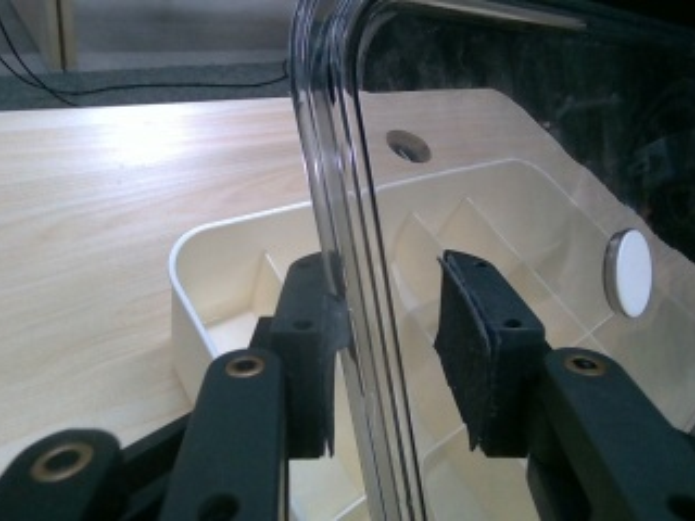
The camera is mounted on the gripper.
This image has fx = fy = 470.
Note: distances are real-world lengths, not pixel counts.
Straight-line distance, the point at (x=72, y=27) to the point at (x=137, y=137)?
122.4 cm.
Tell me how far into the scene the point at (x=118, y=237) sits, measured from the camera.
28.3 cm.
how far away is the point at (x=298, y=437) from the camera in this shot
7.8 cm.
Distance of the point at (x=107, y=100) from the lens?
128.1 cm.
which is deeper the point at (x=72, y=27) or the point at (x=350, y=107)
The point at (x=72, y=27).
